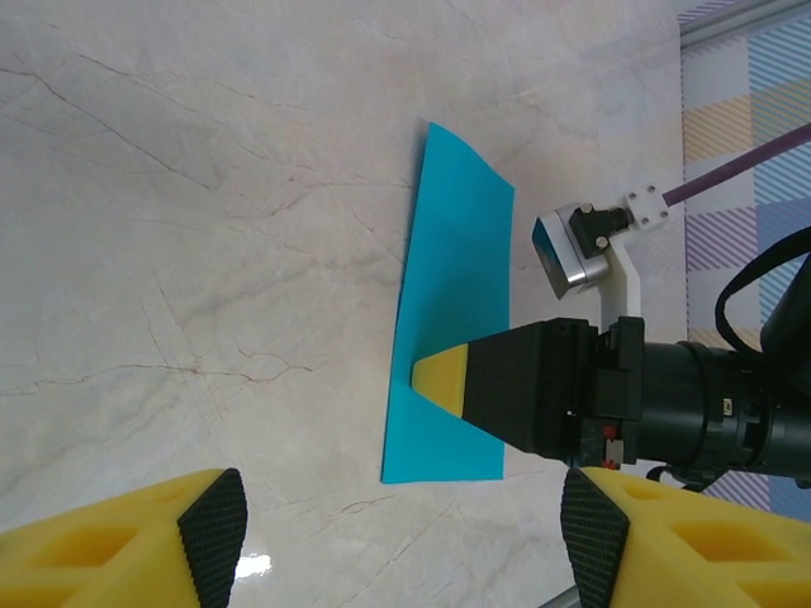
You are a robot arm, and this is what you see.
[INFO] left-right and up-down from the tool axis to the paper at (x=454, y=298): Right 3.2 cm; down 5.1 cm
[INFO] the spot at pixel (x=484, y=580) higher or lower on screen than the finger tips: Lower
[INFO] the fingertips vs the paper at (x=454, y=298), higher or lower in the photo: Lower
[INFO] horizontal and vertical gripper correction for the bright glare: Left 5.7 cm; down 10.0 cm
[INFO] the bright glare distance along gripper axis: 5.9 cm
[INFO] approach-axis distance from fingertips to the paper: 19.5 cm
